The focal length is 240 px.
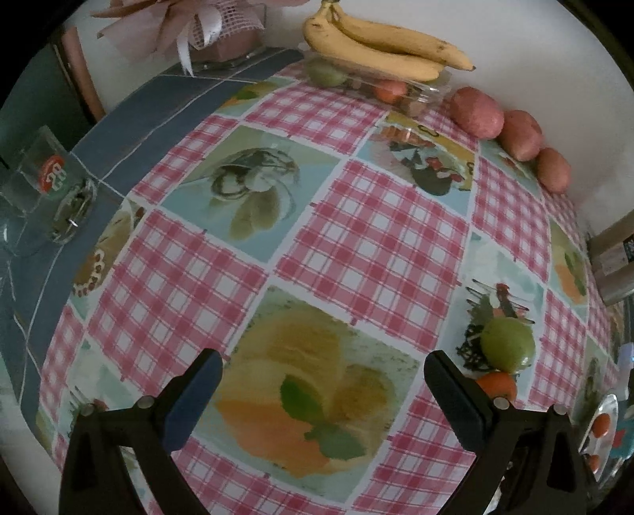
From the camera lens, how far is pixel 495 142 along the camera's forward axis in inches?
9.78

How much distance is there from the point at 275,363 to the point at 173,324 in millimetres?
75

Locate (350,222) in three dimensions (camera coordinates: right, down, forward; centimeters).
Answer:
(2.1, -4.2, 17.6)

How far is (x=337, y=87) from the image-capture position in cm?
23.6

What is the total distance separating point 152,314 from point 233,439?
0.101 metres

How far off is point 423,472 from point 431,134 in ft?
1.070

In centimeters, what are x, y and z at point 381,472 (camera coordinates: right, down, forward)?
(4.0, 13.0, 12.1)

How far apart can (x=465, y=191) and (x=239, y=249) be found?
21.3 centimetres

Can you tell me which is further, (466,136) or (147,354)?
(466,136)

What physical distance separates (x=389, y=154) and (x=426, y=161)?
1.57 inches

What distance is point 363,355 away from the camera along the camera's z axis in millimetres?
147

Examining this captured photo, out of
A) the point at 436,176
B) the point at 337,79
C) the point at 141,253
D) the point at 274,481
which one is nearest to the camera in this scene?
the point at 274,481

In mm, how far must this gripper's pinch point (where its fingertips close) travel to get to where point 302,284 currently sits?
43

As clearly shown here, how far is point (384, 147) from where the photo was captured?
0.204 meters

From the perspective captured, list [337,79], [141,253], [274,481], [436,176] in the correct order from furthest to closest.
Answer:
[337,79] → [436,176] → [141,253] → [274,481]

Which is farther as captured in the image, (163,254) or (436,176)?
(436,176)

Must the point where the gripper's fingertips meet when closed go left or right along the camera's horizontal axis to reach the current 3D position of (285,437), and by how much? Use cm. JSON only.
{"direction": "left", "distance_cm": 2.2}

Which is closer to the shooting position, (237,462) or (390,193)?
(237,462)

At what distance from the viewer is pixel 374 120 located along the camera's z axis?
0.218 m

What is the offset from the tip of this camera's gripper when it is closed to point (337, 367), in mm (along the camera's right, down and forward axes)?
(10, 20, 13)

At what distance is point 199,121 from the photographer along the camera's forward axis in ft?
0.674

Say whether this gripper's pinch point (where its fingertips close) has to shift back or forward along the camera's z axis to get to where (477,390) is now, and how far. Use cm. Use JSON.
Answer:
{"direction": "back", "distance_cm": 6.0}

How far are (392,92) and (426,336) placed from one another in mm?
269

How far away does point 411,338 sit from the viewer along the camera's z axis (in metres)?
0.153

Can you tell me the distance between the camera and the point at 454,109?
225mm

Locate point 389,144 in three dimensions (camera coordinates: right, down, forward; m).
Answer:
(0.067, -0.132, 0.206)

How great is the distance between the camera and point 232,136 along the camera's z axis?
7.76 inches
